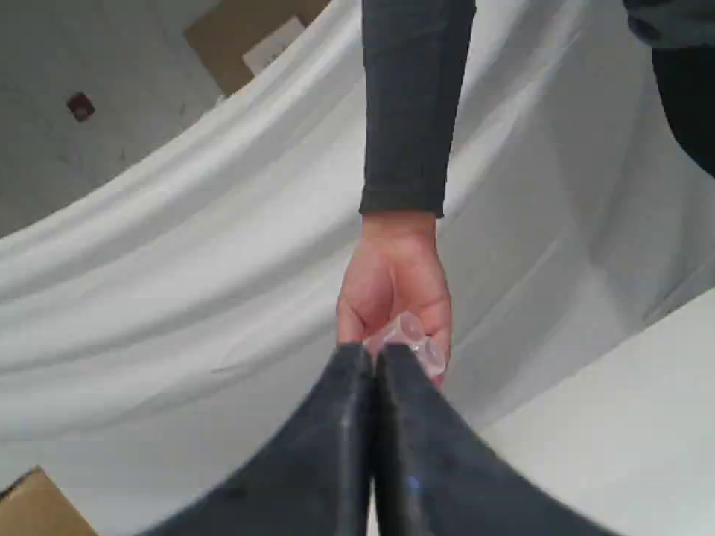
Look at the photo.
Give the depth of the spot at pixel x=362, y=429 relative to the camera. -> 9.1 centimeters.
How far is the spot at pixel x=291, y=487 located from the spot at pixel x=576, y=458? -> 55.4 centimeters.
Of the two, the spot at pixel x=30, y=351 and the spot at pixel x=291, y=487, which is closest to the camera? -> The spot at pixel x=291, y=487.
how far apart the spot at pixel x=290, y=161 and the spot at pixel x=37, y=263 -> 28.2 centimeters.
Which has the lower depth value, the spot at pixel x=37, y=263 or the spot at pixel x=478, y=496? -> The spot at pixel x=478, y=496.
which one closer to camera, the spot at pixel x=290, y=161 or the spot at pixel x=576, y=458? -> The spot at pixel x=576, y=458.
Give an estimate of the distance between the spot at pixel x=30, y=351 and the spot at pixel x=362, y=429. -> 74.6 centimeters.
